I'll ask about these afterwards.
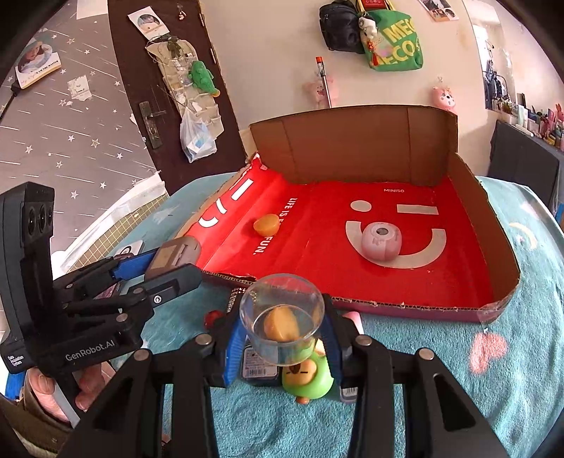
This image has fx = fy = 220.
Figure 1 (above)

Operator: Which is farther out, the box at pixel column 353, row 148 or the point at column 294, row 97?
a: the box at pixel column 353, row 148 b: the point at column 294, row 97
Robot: b
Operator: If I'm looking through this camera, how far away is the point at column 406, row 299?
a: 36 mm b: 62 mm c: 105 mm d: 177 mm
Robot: d
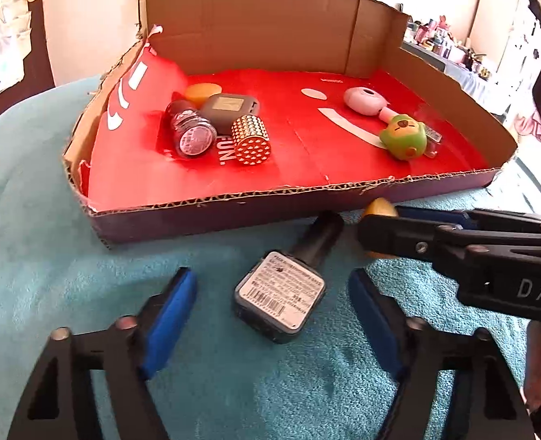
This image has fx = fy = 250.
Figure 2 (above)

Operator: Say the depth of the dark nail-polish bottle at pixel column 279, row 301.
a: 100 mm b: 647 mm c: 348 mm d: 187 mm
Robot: a
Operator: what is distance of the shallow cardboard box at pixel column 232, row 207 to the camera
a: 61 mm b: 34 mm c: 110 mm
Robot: c
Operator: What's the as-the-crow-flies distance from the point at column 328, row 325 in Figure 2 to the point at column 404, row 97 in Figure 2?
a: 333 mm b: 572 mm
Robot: a
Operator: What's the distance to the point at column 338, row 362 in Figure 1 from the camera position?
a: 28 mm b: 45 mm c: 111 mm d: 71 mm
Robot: d
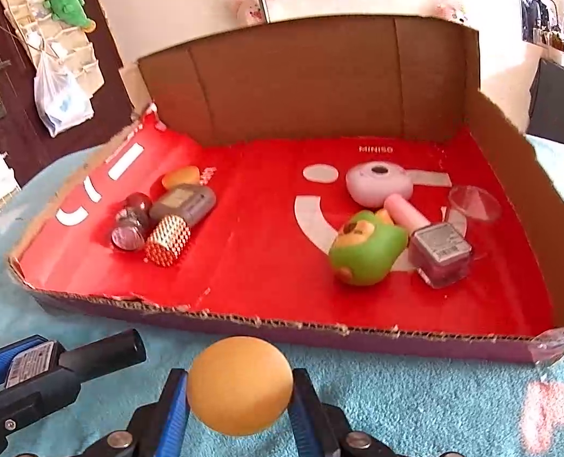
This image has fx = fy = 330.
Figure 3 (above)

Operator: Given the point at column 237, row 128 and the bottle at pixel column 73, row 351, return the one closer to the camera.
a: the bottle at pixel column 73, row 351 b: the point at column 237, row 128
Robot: a
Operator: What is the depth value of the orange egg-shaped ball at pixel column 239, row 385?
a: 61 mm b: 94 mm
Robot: b
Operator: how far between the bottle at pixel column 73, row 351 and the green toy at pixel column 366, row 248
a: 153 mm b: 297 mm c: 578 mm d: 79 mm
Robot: a
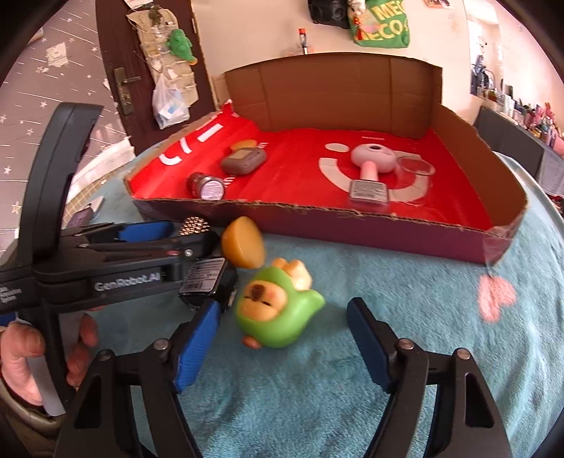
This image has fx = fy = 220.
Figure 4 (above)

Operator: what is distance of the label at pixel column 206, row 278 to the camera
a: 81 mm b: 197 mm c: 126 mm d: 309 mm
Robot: c
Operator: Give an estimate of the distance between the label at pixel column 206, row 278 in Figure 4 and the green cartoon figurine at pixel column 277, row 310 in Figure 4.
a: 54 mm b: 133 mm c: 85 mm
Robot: a
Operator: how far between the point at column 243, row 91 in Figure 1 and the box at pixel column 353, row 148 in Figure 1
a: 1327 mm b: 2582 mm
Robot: a
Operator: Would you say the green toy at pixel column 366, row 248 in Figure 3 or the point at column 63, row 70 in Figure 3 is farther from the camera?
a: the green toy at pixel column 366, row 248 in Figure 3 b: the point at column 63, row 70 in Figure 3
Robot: b
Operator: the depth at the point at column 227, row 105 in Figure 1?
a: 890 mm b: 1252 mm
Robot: b
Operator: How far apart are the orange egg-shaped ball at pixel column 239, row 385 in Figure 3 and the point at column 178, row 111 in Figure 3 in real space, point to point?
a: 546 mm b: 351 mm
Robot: b
